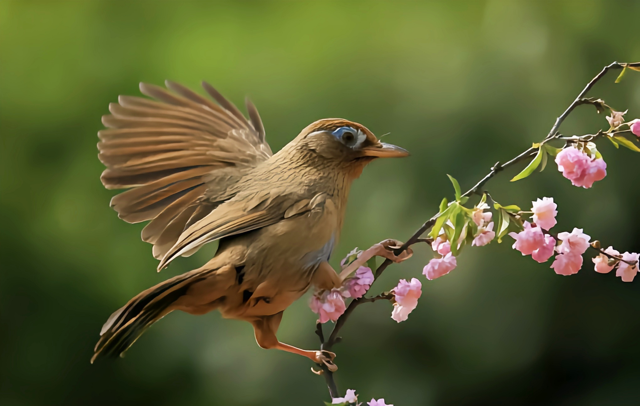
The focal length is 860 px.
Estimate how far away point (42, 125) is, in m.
0.60
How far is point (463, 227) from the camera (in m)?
0.39
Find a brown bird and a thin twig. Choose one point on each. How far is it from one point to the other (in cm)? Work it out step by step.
Brown bird: at (230, 206), depth: about 42.0 cm
Thin twig: at (434, 218), depth: about 40.4 cm
Gap across the image: about 9.7 cm
Depth gap = 42.0 - 40.4 = 1.6 cm
Straight-line distance = sqrt(gap across the image^2 + depth gap^2) = sqrt(9.7^2 + 1.6^2) = 9.8 cm
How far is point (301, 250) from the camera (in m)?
0.40
